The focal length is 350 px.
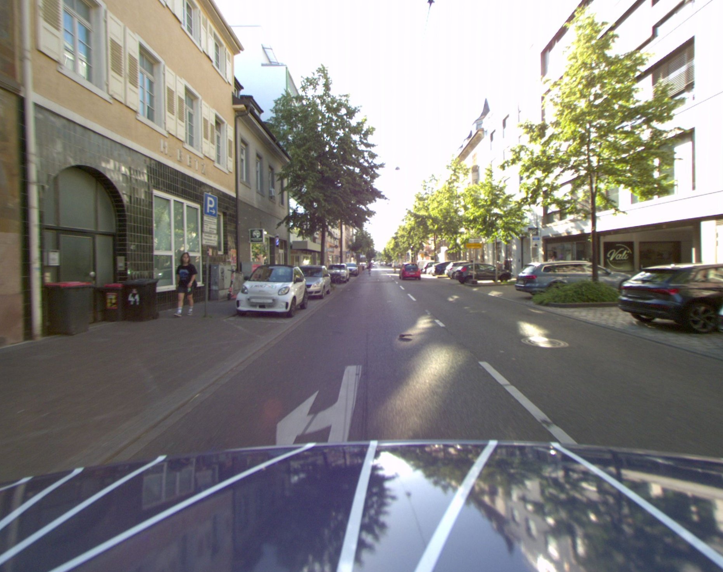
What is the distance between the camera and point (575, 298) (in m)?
11.7

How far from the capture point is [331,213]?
65.5 feet

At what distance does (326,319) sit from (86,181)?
272 inches

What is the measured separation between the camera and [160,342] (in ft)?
24.9

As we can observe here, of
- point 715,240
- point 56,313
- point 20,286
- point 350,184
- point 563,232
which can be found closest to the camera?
point 20,286

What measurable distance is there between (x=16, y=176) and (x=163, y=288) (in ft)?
16.7

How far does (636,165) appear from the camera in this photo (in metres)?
10.8

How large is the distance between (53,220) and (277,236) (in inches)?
613

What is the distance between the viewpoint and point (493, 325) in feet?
30.1

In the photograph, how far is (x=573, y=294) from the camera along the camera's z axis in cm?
1188

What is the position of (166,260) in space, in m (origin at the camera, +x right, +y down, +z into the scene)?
(-5.99, -0.81, 11.11)

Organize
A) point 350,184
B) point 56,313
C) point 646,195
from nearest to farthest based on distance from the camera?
1. point 56,313
2. point 646,195
3. point 350,184

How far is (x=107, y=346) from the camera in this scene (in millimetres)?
7149

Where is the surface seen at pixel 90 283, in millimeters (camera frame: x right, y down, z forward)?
(-6408, -85, 8632)

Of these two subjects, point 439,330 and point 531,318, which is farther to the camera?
point 531,318

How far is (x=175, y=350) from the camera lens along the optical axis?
22.9ft

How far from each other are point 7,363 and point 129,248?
4.05 metres

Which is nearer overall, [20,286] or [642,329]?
[20,286]

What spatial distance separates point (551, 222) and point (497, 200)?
8242mm

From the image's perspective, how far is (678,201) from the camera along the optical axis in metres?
13.7

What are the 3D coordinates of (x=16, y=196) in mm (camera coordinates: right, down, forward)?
(-6197, -1618, 6508)

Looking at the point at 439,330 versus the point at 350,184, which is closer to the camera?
the point at 439,330

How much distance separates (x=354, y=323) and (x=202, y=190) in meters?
8.12
